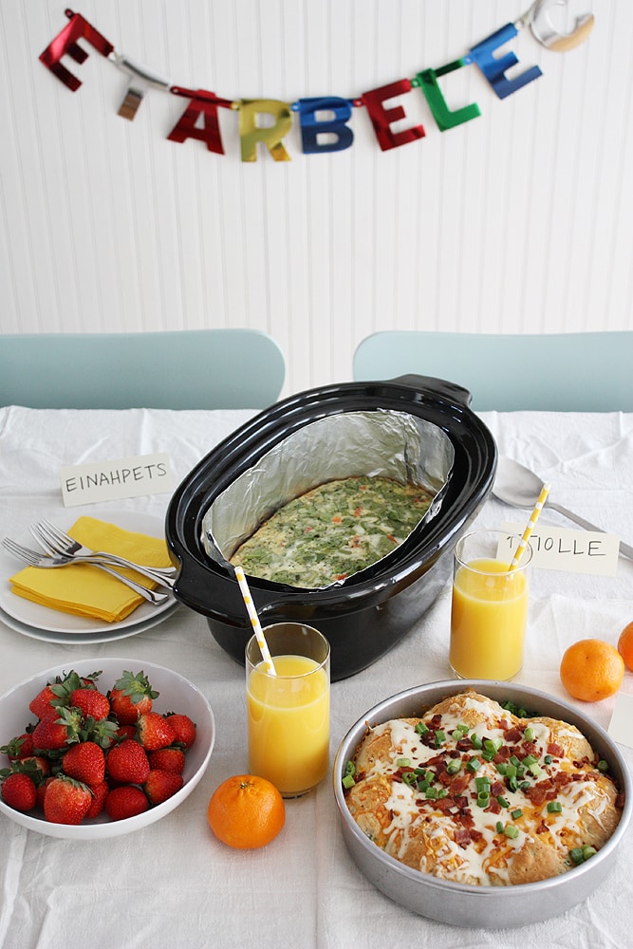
Q1. Please determine how far apart the foil letter garland at column 320, row 102 and the folded yellow napkin at column 90, row 579 are. (in meters)
A1. 1.31

Q2. Figure out whether the foil letter garland or the baked biscuit is nearer the camera.
A2. baked biscuit

Q3. Relative to the camera, is the folded yellow napkin at column 90, row 579 nearer than the black slow cooker?
A3. no

Q4. Estimate the distance between the camera and the surface at column 548, row 537. (in meters)
A4. 1.33

Q5. how far away is the baked biscuit at column 482, row 792 from the glass of orange juice at column 289, row 708
(in meters)
A5. 0.17

Q6. Depth comparison between the aluminum foil liner and the glass of orange juice at column 289, row 708: which is farther?
A6. aluminum foil liner

Q7. Where along the depth axis is the surface at column 358, row 9, counting from the camera in meters?
A7. 2.29

Q8. Say the depth of the surface at column 390, row 42. (in meters)
A8. 2.31

